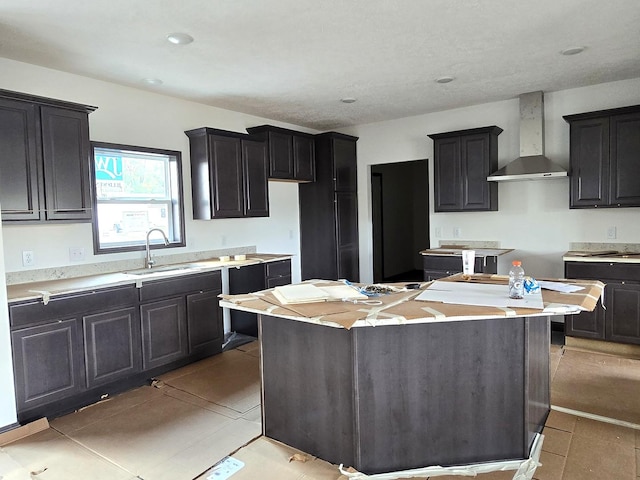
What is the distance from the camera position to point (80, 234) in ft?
11.8

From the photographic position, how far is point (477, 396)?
84.4 inches

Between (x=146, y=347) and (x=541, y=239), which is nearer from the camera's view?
(x=146, y=347)

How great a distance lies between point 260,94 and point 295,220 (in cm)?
203

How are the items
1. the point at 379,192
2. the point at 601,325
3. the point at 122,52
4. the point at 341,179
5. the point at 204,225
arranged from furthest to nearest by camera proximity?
the point at 379,192
the point at 341,179
the point at 204,225
the point at 601,325
the point at 122,52

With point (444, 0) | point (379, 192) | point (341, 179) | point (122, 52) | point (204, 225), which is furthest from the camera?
point (379, 192)

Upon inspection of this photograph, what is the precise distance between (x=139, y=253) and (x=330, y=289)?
2305mm

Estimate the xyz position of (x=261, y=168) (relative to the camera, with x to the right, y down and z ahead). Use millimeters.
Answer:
(-682, -833, 4883)

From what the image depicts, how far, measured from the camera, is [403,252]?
8234 mm

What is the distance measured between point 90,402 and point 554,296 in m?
3.24

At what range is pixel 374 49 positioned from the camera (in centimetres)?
321

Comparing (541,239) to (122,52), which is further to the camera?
(541,239)

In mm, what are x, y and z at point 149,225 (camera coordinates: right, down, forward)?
(-1713, -146, 4211)

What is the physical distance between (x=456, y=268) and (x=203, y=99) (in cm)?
330

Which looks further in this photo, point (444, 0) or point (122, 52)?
point (122, 52)

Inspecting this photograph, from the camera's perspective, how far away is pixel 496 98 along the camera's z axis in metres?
4.75

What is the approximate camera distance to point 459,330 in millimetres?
2127

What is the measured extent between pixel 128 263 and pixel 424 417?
3.02m

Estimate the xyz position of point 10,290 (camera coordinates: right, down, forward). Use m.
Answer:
(-2.19, 0.36, 2.96)

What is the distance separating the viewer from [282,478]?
7.11ft

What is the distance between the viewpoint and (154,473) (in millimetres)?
2262

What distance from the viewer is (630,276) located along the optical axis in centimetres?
378

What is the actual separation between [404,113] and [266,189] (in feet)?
6.67
